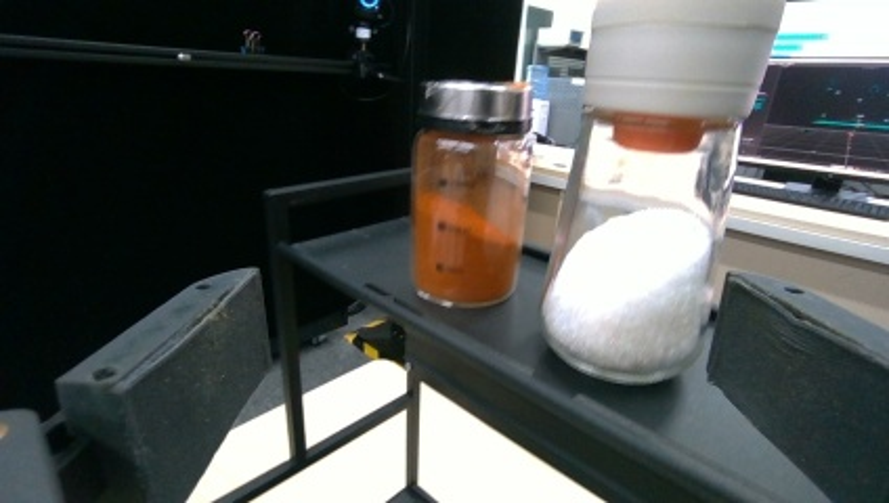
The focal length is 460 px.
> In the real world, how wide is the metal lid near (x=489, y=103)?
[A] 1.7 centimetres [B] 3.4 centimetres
[A]
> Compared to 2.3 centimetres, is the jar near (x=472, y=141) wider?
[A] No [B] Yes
[B]
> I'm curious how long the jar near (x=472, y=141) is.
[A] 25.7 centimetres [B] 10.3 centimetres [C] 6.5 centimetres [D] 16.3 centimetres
[B]
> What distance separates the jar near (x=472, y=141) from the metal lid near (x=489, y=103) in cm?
1.7 centimetres
